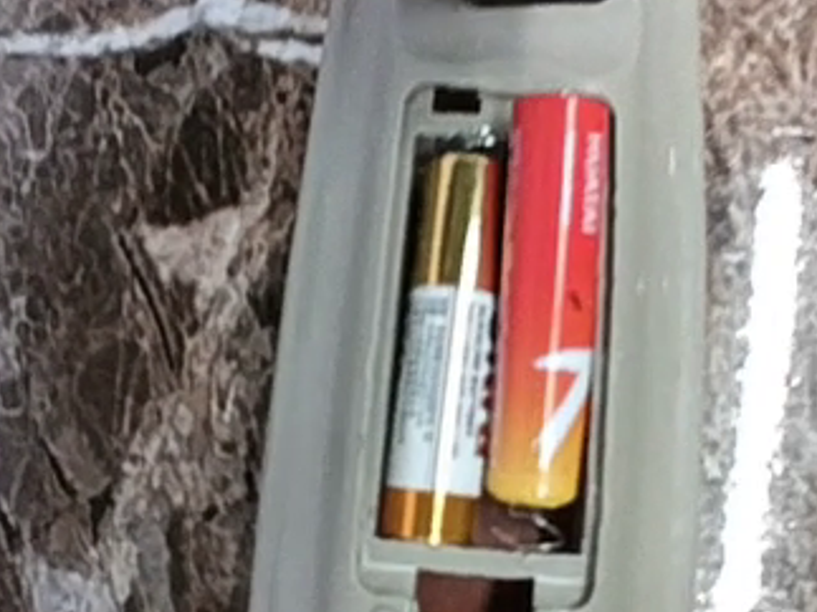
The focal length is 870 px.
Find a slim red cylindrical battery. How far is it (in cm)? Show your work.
Position in the image: (555, 226)
Opposite edges: (536, 507), (564, 96)
Size in the image = √((564 − 536)² + (507 − 96)²) = 412 px
Actual size ≈ 4.3 cm
Distance from the camera = focal length × actual size / size in the image = 870 × 4.3 / 412 = 9.1 cm
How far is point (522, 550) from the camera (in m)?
0.088
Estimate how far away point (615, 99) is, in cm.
9.6
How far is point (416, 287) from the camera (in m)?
0.094
